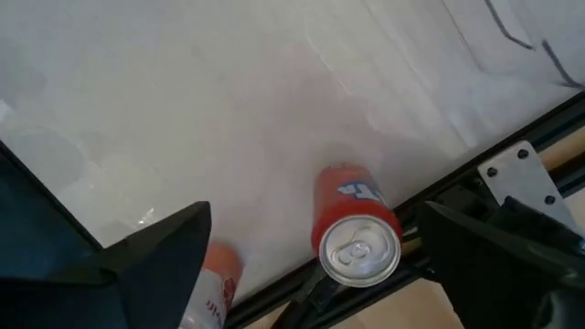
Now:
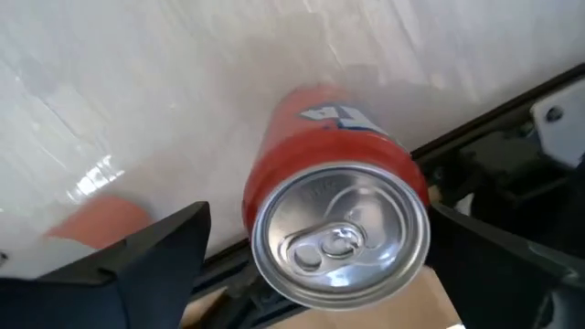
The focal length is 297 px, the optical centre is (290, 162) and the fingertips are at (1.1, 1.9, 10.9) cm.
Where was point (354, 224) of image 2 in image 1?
[365, 242]
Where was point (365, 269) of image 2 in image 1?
[371, 265]
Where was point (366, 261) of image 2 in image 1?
[372, 261]
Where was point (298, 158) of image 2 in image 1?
[337, 215]
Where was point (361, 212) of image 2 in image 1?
[368, 237]
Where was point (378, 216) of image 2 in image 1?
[377, 239]
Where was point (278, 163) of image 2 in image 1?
[328, 218]
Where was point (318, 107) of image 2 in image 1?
[345, 185]
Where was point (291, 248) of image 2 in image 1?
[337, 254]
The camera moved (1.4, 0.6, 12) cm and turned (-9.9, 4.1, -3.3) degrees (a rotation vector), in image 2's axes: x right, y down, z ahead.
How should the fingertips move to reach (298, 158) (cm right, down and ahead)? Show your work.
Match in image 1: (337, 215)
Lens distortion: small, but there's too little parallax to triangulate reliably
Depth by eye ~ 8.9 cm
Right of the camera = (x - centre x) * depth / focal length = (298 - 290) * 8.9 / 297 = 0.2 cm
Down from the camera = (y - centre y) * depth / focal length = (158 - 162) * 8.9 / 297 = -0.1 cm
From the fingertips = (right, down, depth) - fingertips = (0.2, -0.1, 8.9) - (1.1, 1.9, 10.9) = (-0.9, -2.0, -2.0) cm
Between the fingers? no
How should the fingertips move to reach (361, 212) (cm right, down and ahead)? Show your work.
Match in image 1: (368, 237)
Lens distortion: small, but there's too little parallax to triangulate reliably
Depth by eye ~ 9.0 cm
Right of the camera = (x - centre x) * depth / focal length = (361 - 290) * 9.0 / 297 = 2.2 cm
Down from the camera = (y - centre y) * depth / focal length = (212 - 162) * 9.0 / 297 = 1.5 cm
From the fingertips = (right, down, depth) - fingertips = (2.2, 1.5, 9.0) - (1.1, 1.9, 10.9) = (1.1, -0.4, -1.9) cm
Between the fingers? maybe
